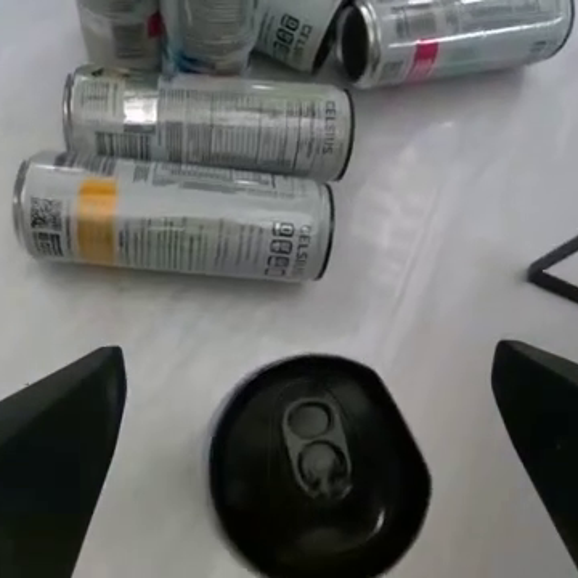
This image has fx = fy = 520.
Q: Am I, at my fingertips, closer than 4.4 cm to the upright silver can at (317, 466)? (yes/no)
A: yes
